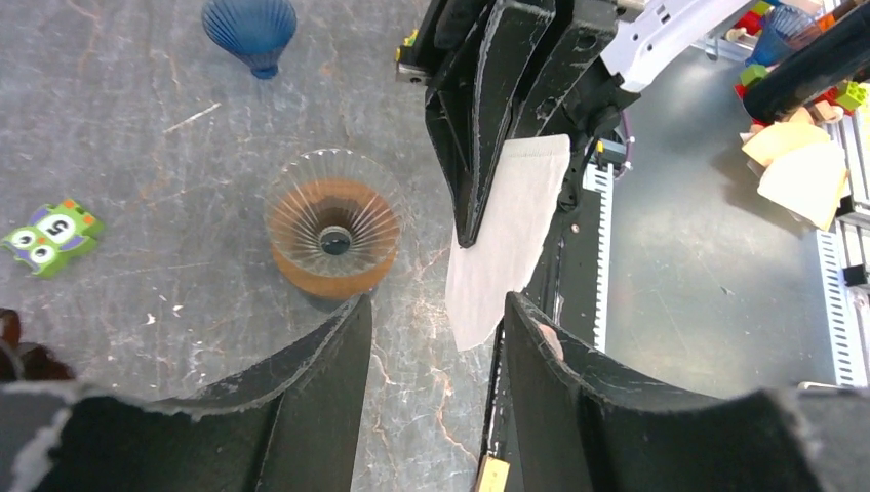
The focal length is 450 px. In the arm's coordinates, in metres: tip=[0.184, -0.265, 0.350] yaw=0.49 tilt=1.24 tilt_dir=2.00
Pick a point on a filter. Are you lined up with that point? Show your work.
Filter: pixel (337, 214)
Spot straight below the gripper: (383, 376)
Gap right in the picture ~ -0.049 m
Gap up in the picture ~ 0.114 m
Picture right, in the arm's axes = (cos(yaw), sin(yaw)) = (cos(0.49), sin(0.49)) = (0.882, 0.471)
Picture up, in the arm's axes = (-sin(yaw), cos(yaw)) = (-0.471, 0.882)
Move = gap right * picture right + gap up * picture up = -0.049 * (0.882, 0.471) + 0.114 * (-0.471, 0.882) = (-0.097, 0.077) m
Target = tip + move = (0.184, -0.265) + (-0.097, 0.077) = (0.087, -0.188) m
Length of the move = sqrt((-0.097)**2 + 0.077**2) = 0.124 m
Lined up (within 0.02 m)? 0.124 >= 0.02, so no
